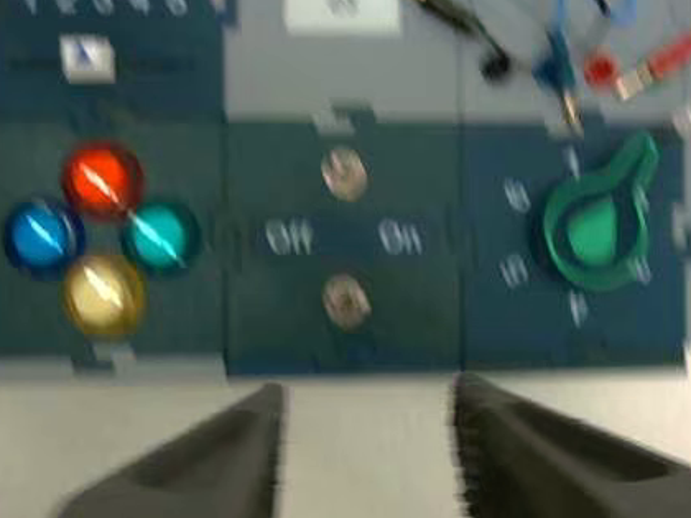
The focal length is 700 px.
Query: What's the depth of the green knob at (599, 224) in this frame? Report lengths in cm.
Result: 28.3 centimetres
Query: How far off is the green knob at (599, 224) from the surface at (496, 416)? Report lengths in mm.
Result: 191 millimetres
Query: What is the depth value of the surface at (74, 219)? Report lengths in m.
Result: 0.284 metres
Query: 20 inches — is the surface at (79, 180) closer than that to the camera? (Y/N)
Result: Y
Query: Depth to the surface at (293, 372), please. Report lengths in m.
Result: 0.292 metres
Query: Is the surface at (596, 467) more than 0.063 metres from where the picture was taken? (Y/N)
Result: Y
